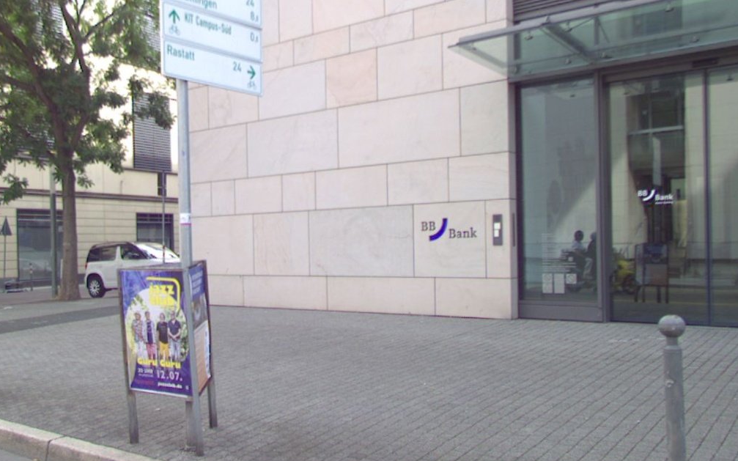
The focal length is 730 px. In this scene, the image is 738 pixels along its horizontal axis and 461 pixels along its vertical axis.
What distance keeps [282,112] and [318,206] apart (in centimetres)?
181

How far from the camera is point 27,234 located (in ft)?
101

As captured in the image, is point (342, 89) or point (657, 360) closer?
point (657, 360)

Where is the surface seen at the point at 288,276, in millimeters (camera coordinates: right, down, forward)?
(-1442, 795, 12938)

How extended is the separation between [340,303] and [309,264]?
2.87 ft

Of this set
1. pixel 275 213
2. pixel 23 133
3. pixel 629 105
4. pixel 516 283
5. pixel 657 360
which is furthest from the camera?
pixel 629 105

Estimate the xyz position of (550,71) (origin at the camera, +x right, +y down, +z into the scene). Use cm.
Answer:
(239, -210, 1064)

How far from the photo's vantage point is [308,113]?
12733mm

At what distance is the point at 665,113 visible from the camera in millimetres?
18930

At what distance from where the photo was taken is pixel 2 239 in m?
29.3

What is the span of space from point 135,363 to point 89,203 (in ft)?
92.8

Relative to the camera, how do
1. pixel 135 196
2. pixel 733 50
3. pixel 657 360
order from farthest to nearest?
1. pixel 135 196
2. pixel 733 50
3. pixel 657 360

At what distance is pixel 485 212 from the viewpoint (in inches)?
439

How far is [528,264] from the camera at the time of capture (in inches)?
445

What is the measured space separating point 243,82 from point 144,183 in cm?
3393

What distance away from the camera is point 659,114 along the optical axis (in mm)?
19102

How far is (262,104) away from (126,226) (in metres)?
25.2

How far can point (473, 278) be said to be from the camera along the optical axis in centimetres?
1128

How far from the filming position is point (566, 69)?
34.7 feet

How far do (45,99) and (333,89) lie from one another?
366 inches

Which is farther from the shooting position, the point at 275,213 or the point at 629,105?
the point at 629,105

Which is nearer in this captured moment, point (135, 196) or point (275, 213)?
point (275, 213)

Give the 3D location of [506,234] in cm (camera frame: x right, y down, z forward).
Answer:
(189, 6, 1098)
